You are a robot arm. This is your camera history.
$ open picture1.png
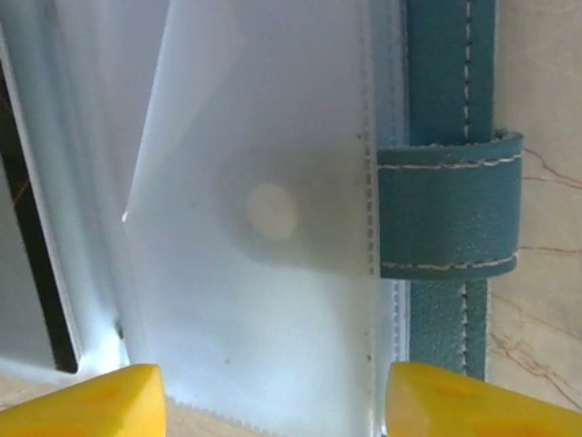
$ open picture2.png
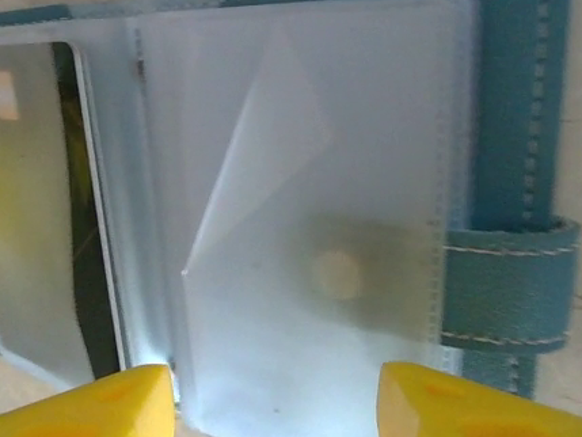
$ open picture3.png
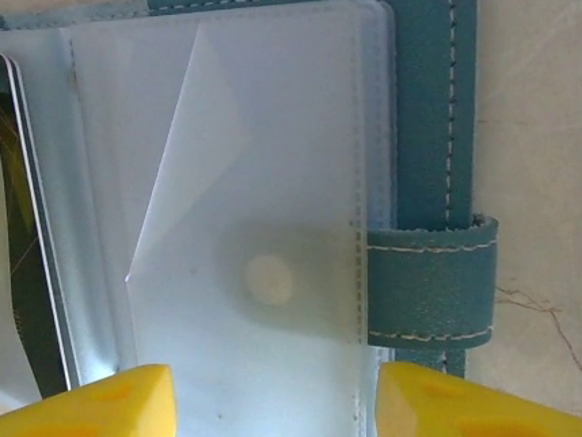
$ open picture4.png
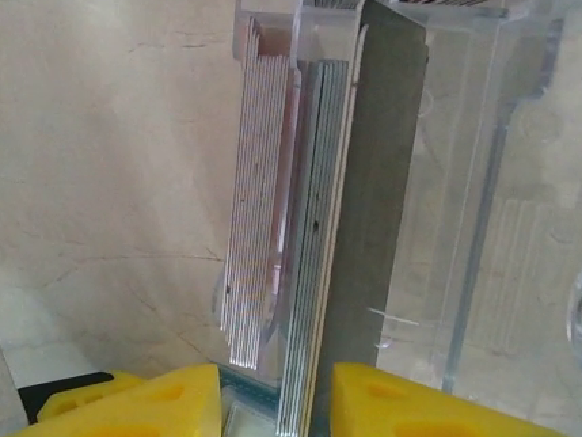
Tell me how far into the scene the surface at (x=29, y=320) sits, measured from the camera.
24.6 centimetres.
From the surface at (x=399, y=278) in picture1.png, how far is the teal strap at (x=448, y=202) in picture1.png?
1.5 centimetres.
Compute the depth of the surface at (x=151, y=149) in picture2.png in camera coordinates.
11.8 centimetres.
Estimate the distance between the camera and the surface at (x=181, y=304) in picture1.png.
10.8 centimetres.
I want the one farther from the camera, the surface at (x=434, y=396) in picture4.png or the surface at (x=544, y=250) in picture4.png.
The surface at (x=544, y=250) in picture4.png.
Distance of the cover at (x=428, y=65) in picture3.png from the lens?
8.9 centimetres.
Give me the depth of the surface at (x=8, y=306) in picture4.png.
24.7 centimetres.
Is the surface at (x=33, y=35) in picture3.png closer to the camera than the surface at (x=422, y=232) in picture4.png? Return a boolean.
True
